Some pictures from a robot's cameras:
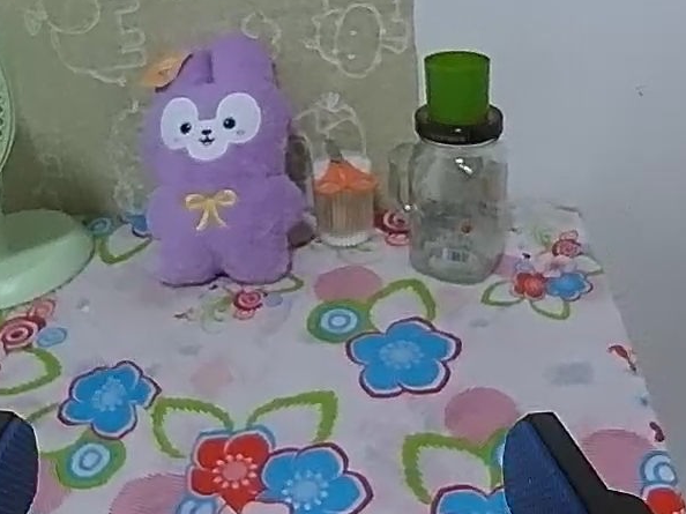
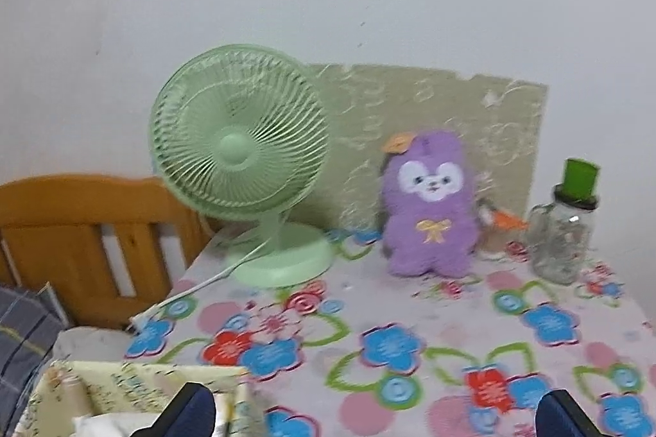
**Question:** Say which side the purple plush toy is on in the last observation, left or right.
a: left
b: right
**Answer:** b

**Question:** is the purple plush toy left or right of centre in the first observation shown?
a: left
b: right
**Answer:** a

